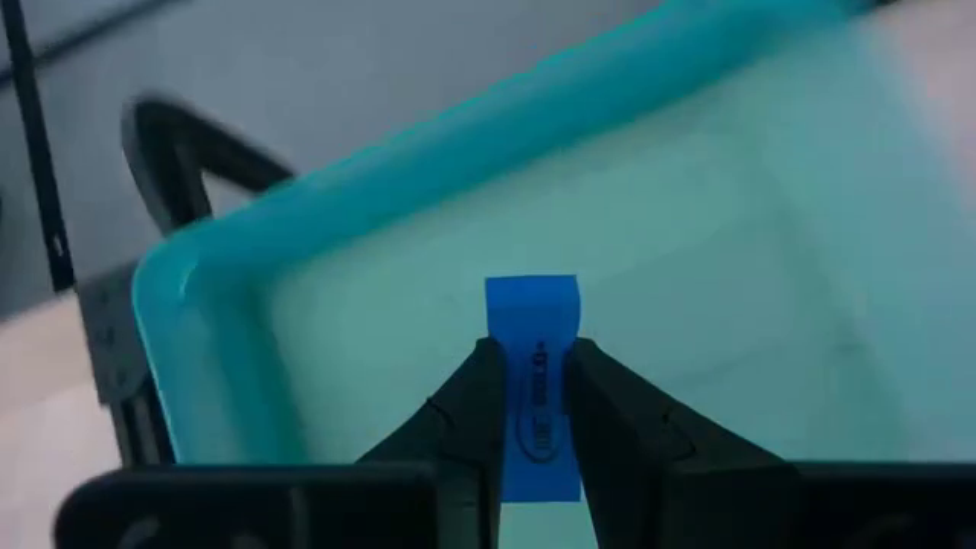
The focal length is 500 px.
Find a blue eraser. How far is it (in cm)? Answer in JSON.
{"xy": [532, 324], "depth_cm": 9.8}
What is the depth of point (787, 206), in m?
0.20
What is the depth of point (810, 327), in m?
0.19
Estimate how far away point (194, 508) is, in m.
0.04
